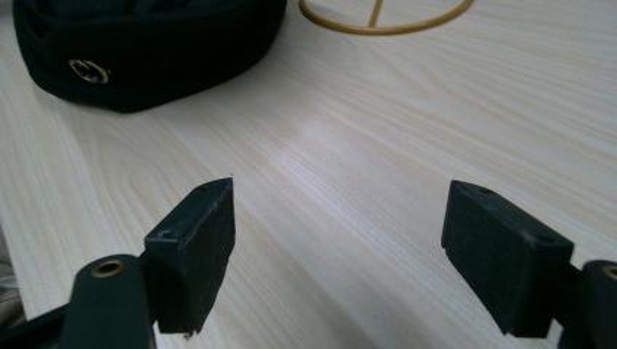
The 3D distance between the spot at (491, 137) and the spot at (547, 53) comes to 9.5 centimeters.
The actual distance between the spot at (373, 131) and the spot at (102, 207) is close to 16.2 centimeters.
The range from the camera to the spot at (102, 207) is 17.8 centimeters.
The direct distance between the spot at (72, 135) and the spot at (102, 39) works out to 7.4 centimeters.
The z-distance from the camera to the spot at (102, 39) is 18.9 centimeters.
